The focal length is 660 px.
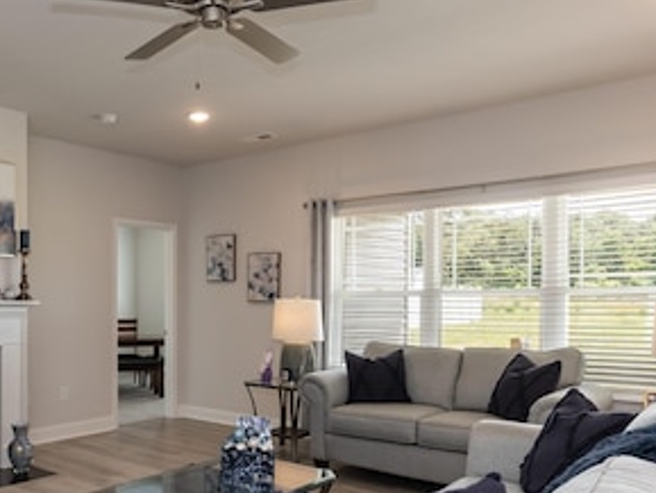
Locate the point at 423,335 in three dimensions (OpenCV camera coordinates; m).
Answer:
(0.73, 0.73, 5.45)

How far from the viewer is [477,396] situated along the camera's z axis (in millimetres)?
4568

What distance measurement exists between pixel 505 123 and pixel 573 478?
4058 millimetres

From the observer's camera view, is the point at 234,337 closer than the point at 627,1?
No

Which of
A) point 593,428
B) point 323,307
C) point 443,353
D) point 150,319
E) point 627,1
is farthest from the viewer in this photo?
point 150,319

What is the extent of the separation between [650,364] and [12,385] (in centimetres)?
435

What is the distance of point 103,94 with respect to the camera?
14.6ft

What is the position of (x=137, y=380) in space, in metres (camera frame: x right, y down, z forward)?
(-2.85, 1.99, 9.31)

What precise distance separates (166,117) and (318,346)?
230 cm

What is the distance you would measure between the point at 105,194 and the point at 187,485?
3.93 meters

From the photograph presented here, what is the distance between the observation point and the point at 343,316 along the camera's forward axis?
5836mm

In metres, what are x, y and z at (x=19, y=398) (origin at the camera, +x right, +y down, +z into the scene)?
(-2.29, 1.12, 4.48)

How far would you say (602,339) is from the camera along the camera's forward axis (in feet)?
15.6

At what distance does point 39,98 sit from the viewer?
449 cm

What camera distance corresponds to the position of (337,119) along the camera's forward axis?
5380 mm

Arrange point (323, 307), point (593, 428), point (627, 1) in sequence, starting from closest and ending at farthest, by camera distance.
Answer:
point (593, 428)
point (627, 1)
point (323, 307)

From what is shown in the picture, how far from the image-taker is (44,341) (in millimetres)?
5289

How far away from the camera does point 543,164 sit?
499cm

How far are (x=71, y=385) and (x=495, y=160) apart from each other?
395 centimetres

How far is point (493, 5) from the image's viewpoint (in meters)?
3.52

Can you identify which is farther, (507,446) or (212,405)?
(212,405)

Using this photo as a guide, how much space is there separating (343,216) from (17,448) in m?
3.29
